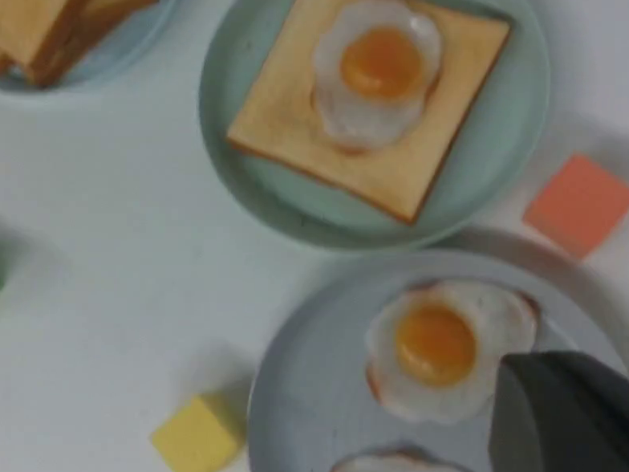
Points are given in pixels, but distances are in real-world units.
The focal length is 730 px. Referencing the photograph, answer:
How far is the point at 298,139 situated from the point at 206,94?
0.068m

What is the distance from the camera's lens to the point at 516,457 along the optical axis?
92 millimetres

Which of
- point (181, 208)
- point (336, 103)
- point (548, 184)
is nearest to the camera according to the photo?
point (548, 184)

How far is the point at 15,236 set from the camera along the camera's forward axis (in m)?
0.450

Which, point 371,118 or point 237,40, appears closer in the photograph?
point 371,118

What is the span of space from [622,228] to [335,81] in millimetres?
165

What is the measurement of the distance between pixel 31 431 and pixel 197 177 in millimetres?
181

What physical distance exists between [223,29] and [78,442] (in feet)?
0.846

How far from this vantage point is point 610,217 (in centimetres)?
35.3

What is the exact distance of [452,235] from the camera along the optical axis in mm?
401

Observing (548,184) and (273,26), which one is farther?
(273,26)

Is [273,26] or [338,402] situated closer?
[338,402]

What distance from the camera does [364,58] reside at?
15.00 inches

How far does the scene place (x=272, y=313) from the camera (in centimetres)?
41.1

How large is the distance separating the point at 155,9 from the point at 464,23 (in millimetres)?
191

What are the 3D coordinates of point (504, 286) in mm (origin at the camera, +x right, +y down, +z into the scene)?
(97, 26, 383)

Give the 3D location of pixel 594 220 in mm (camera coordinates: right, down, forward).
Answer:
(131, -7, 354)

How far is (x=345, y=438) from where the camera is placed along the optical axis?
389 millimetres

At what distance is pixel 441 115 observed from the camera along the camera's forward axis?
37.2cm

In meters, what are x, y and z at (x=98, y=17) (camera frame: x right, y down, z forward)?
(-0.130, -0.131, 0.429)

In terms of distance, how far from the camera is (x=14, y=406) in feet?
1.404

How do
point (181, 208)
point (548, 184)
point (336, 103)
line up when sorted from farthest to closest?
point (181, 208), point (336, 103), point (548, 184)

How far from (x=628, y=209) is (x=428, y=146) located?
0.097 meters
